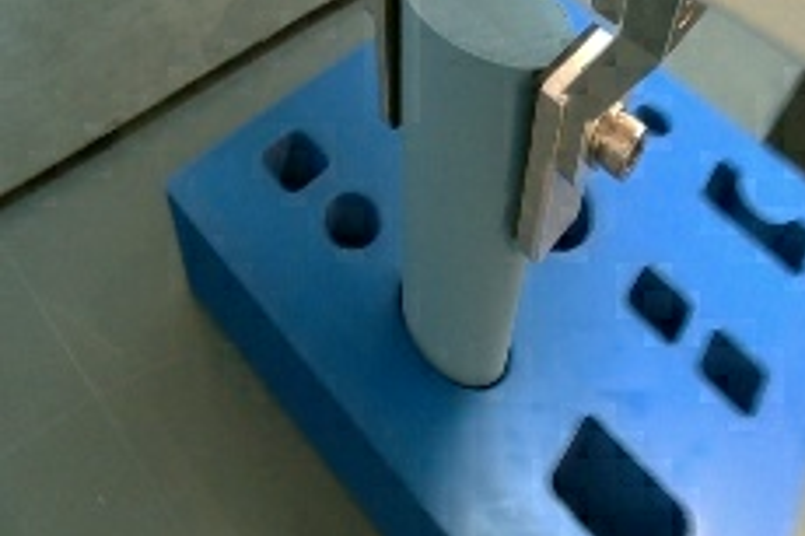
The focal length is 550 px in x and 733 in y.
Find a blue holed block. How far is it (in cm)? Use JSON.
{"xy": [610, 523], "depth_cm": 21.2}
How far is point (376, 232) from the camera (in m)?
0.23
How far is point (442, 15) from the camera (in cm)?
12.1
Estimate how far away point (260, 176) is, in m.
0.22
